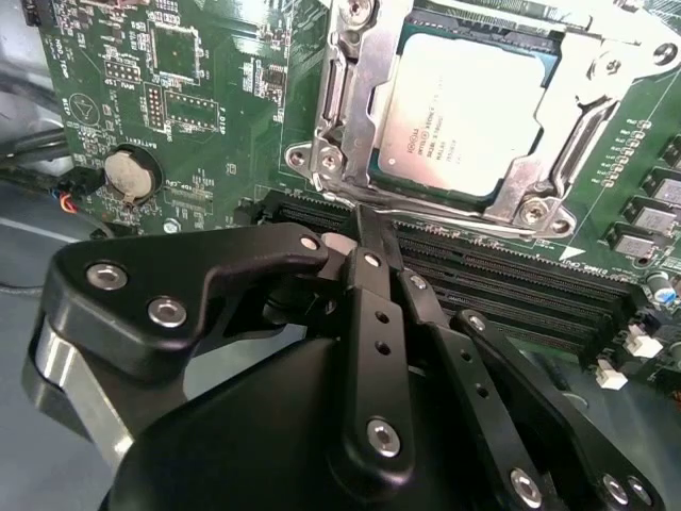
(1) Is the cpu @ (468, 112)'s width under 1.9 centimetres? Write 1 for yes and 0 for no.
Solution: 0
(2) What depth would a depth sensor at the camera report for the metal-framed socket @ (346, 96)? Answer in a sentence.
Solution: Looking through the camera, the metal-framed socket @ (346, 96) is about 13.0 centimetres away.
